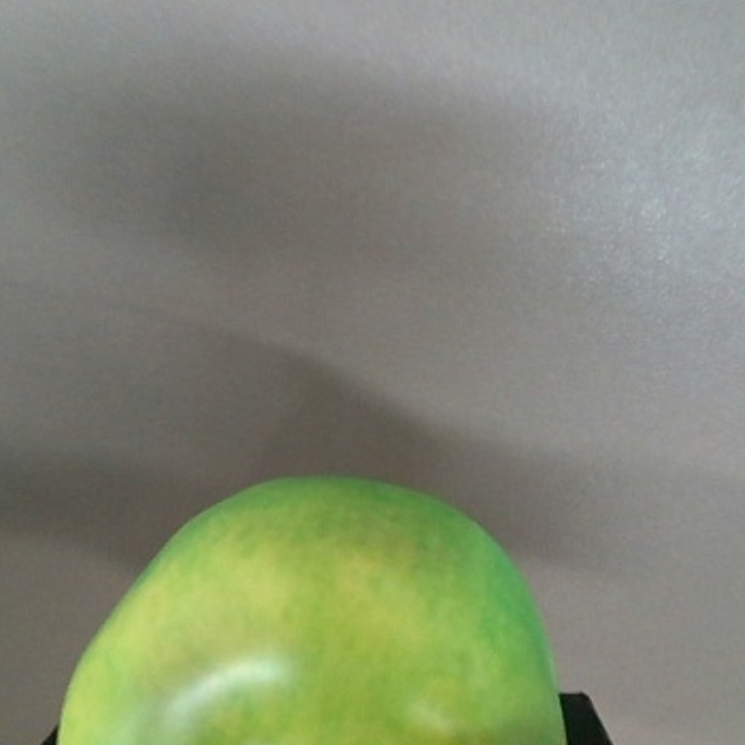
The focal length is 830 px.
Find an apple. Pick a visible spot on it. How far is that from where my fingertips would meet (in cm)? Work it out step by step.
Where the fingertips would meet: pixel (333, 718), depth ≈ 16.4 cm
Apple: pixel (309, 735), depth ≈ 10.5 cm
Forward = object depth - fingertip depth = 10.5 - 16.4 = -5.9 cm
Right of the fingertips ≈ 0.1 cm
Down from the fingertips ≈ -1.9 cm
Total distance = √(forward² + right² + down²) = √((-5.9)² + 0.1² + (-1.9)²) = 6.2 cm
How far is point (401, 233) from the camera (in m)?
0.210
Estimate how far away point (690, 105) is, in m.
0.197
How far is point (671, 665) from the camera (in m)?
0.241
